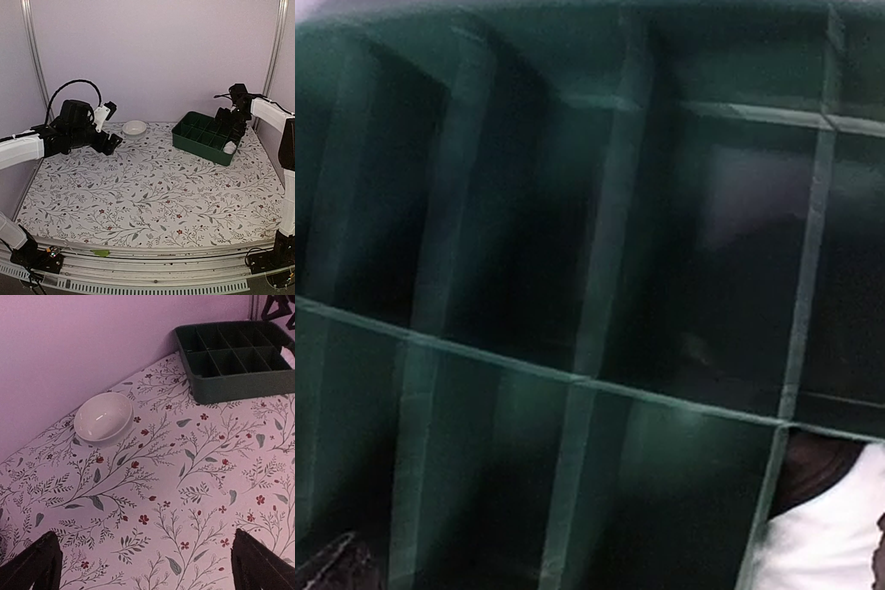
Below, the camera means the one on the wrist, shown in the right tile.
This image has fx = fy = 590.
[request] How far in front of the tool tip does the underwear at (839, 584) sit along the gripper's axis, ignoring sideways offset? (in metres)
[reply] approx. 0.03m
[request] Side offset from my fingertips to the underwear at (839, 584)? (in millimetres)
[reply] 63mm right
